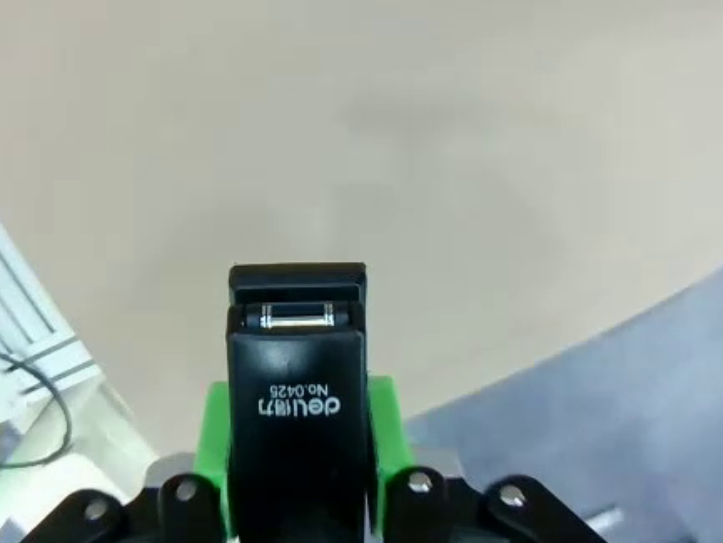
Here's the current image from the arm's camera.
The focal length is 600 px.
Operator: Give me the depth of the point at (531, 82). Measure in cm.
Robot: around 34.4cm
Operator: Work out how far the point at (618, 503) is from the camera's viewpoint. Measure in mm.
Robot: around 1813mm
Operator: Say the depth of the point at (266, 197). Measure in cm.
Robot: around 36.0cm
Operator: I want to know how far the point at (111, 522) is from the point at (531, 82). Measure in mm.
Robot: around 330mm
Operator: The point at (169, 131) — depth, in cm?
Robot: around 33.6cm
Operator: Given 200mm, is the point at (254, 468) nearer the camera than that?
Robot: yes
